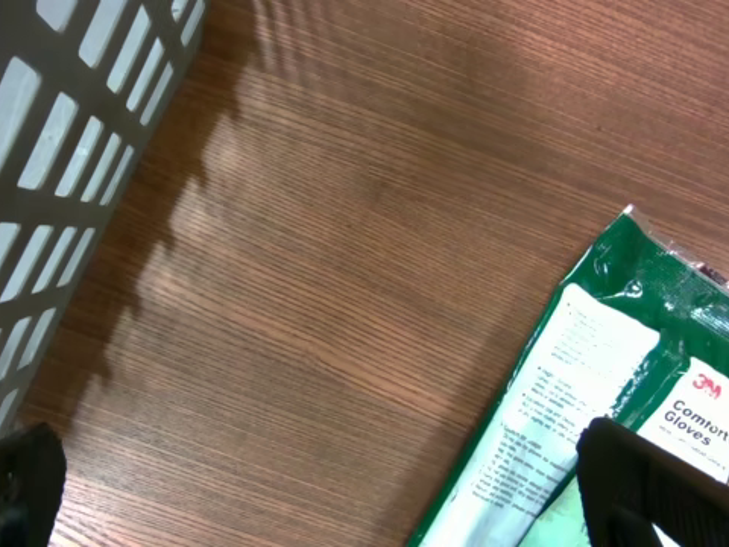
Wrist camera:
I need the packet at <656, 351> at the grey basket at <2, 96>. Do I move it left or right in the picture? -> left
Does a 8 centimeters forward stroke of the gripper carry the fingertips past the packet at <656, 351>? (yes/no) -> no
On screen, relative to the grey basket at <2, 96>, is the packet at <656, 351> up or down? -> down
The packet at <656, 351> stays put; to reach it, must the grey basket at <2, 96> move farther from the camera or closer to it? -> farther
